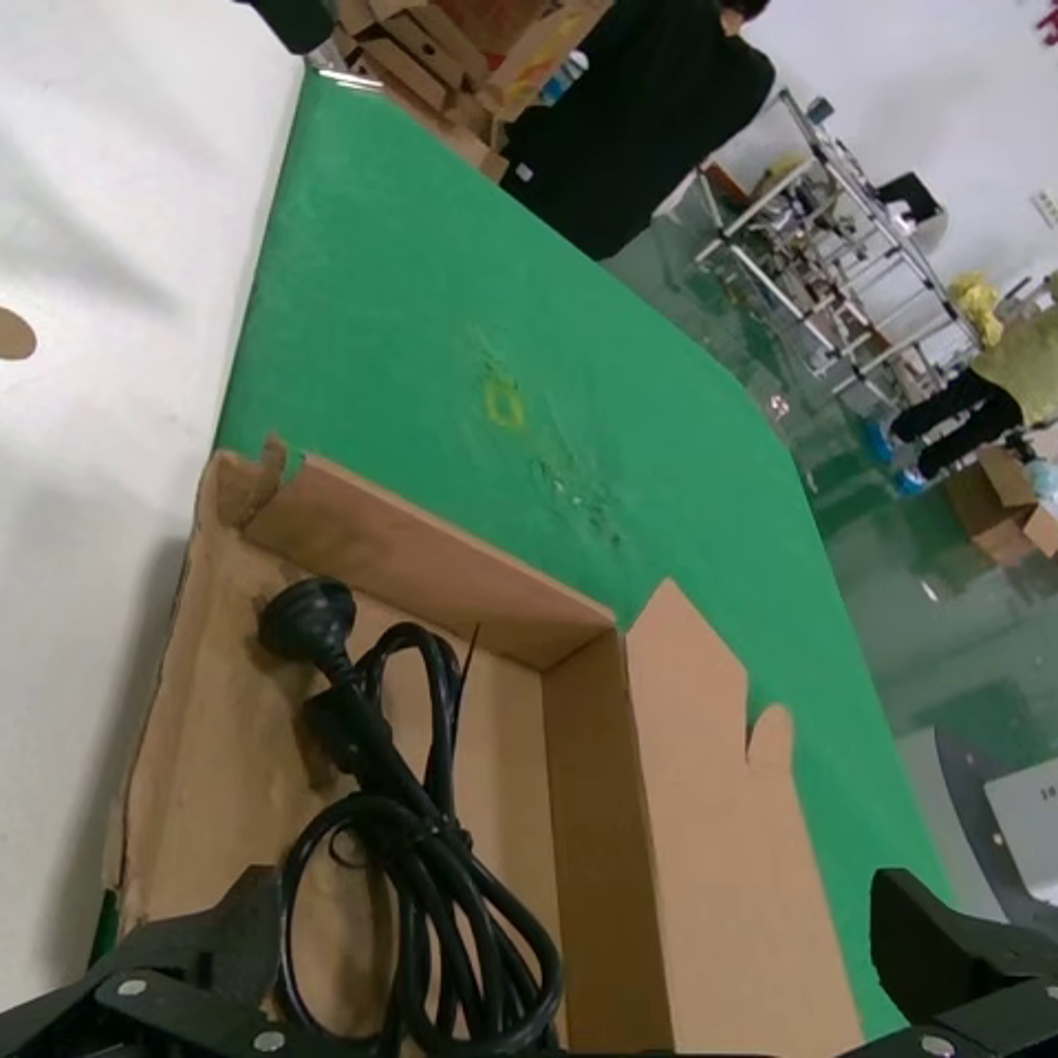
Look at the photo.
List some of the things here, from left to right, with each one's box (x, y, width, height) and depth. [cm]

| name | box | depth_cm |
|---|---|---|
| open cardboard box | [119, 443, 743, 613] | 37.9 |
| black power cable | [258, 580, 306, 478] | 26.4 |
| brown cardboard box | [359, 37, 93, 75] | 146.9 |
| brown cardboard box | [384, 13, 83, 77] | 150.3 |
| brown cardboard box | [445, 95, 53, 48] | 160.8 |
| metal frame cart | [694, 90, 285, 313] | 478.4 |
| yellow plastic bag | [948, 271, 57, 77] | 428.9 |

